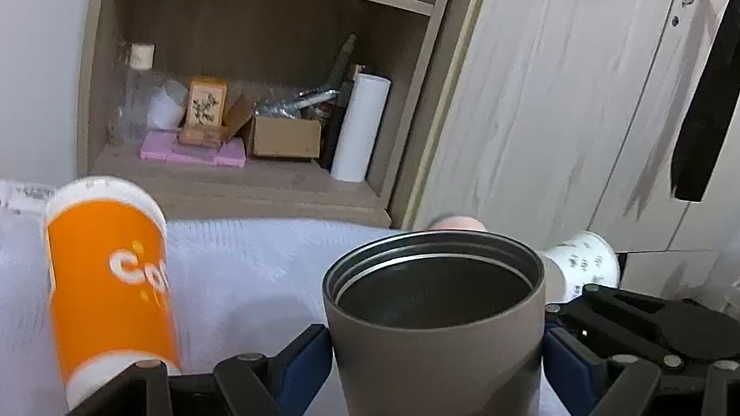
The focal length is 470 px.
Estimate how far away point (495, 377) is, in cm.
12.1
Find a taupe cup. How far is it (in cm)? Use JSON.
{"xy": [443, 374], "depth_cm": 11.7}
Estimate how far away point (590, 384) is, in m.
0.105
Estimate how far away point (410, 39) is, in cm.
66.3
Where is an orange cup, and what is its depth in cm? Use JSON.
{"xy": [106, 230], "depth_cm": 19.6}
